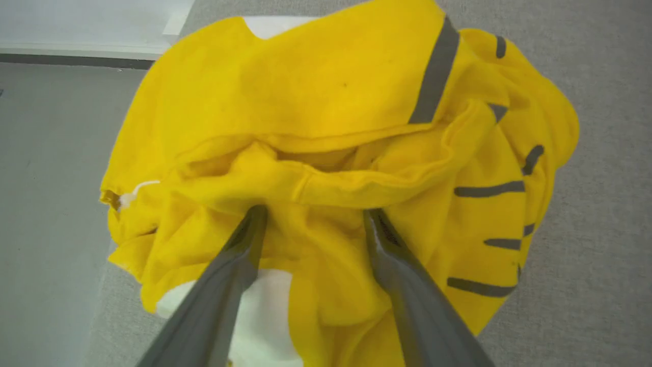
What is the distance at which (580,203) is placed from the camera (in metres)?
0.136

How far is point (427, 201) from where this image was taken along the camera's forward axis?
9.4 centimetres

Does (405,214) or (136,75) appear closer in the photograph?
(405,214)

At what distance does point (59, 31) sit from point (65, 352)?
818 mm

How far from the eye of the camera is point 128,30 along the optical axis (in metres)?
0.580

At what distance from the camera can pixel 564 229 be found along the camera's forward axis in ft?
0.437

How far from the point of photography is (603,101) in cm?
15.7

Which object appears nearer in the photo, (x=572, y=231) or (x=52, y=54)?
(x=572, y=231)

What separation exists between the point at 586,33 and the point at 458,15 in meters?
0.099

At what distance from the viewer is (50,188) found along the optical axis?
25.87 inches

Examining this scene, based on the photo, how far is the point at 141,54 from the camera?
0.678m

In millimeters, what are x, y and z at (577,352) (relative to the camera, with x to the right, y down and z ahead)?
(125, 86, 115)

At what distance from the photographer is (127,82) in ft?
2.411

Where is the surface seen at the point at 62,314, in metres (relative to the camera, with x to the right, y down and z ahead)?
(-0.603, 0.316, 0.546)

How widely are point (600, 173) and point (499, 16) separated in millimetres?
143

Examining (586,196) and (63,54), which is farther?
(63,54)

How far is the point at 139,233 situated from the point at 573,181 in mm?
242

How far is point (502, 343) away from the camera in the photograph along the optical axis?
12.1cm

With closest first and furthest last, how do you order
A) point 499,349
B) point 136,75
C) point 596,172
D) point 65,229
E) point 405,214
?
point 405,214
point 499,349
point 596,172
point 65,229
point 136,75

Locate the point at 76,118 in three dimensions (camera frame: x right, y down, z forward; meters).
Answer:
(-0.740, -0.176, 0.723)

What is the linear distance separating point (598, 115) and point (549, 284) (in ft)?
0.383

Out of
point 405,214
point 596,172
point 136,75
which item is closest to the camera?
point 405,214

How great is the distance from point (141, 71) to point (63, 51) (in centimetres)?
32.6
